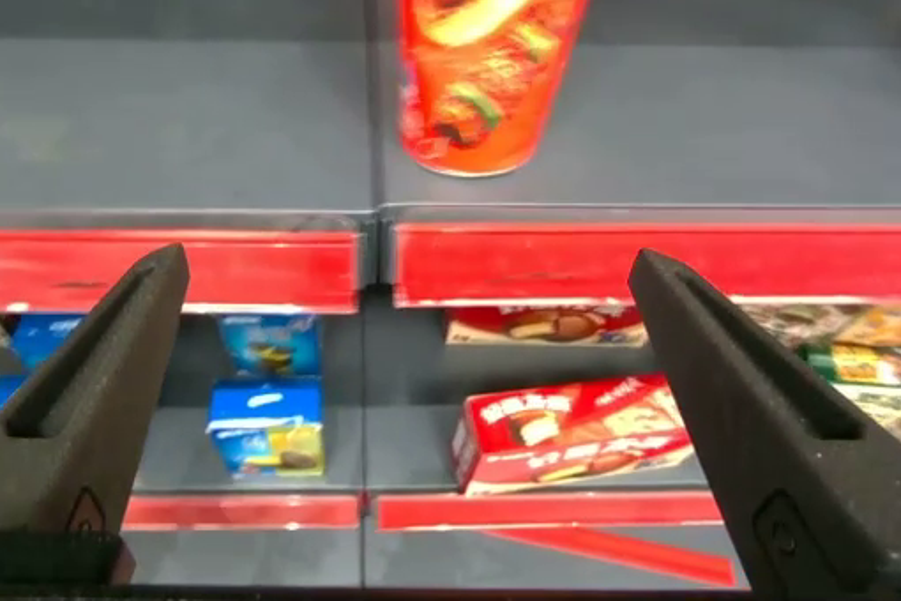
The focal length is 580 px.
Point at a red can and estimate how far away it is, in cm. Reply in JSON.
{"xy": [490, 16], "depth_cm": 21.7}
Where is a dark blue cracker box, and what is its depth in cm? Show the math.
Position in the image: (265, 412)
Edge pixels: (207, 428), (322, 426)
Size in the image = sqrt((322 - 207)^2 + (428 - 426)^2) = 115 px
Physical size ≈ 9.8 cm
Depth = focal length * physical size / size in the image = 580 * 9.8 / 115 = 49.4 cm
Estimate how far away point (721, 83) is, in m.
0.323
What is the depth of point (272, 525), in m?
0.588
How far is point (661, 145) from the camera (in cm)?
29.1
